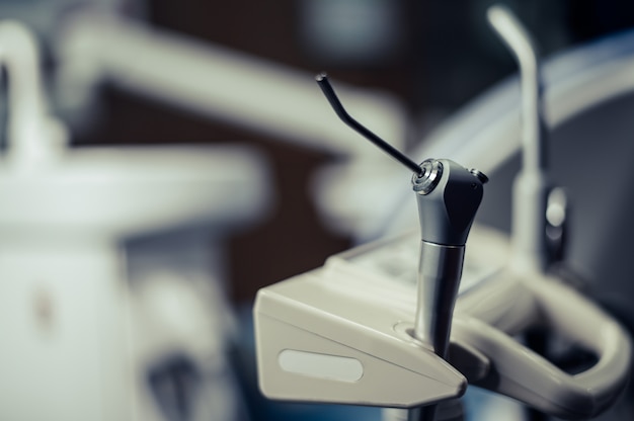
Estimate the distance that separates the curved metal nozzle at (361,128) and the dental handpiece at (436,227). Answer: Just about 5.9 cm.
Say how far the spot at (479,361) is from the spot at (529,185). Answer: The distance is about 16.3 cm.
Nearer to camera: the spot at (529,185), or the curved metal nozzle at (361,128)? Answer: The curved metal nozzle at (361,128) is closest.
